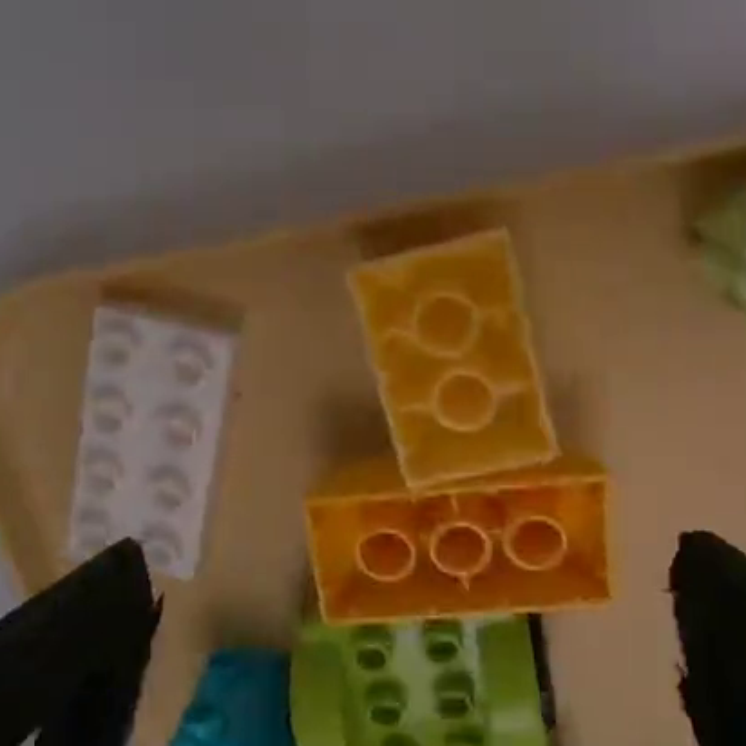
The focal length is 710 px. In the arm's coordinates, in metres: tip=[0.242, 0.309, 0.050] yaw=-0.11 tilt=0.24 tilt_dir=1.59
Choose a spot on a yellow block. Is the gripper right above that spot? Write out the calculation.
Yellow block: pixel (455, 364)
Where the gripper would land: (422, 434)
Offset right in the picture ~ 0.006 m
Offset up in the picture ~ 0.015 m
Picture right, in the arm's axes = (cos(yaw), sin(yaw)) = (cos(-0.11), sin(-0.11)) = (0.994, -0.110)
Picture up, in the arm's axes = (-sin(yaw), cos(yaw)) = (0.110, 0.994)
Move = offset right * picture right + offset up * picture up = 0.006 * (0.994, -0.110) + 0.015 * (0.110, 0.994) = (0.008, 0.014) m
New position = tip + move = (0.242, 0.309) + (0.008, 0.014) = (0.250, 0.323) m
Distance to move = sqrt(0.008**2 + 0.014**2) = 0.016 m
Lined up (within 0.02 m)? 0.016 < 0.02, so yes
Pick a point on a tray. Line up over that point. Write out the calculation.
Tray: pixel (641, 386)
Where the gripper would land: (422, 434)
Offset right in the picture ~ 0.051 m
Offset up in the picture ~ 0.003 m
Picture right, in the arm's axes = (cos(yaw), sin(yaw)) = (cos(-0.11), sin(-0.11)) = (0.994, -0.110)
Picture up, in the arm's axes = (-sin(yaw), cos(yaw)) = (0.110, 0.994)
Move = offset right * picture right + offset up * picture up = 0.051 * (0.994, -0.110) + 0.003 * (0.110, 0.994) = (0.051, -0.003) m
New position = tip + move = (0.242, 0.309) + (0.051, -0.003) = (0.293, 0.306) m
Distance to move = sqrt(0.051**2 + (-0.003)**2) = 0.051 m
Lined up to begin with (within 0.02 m)? 0.051 >= 0.02, so no
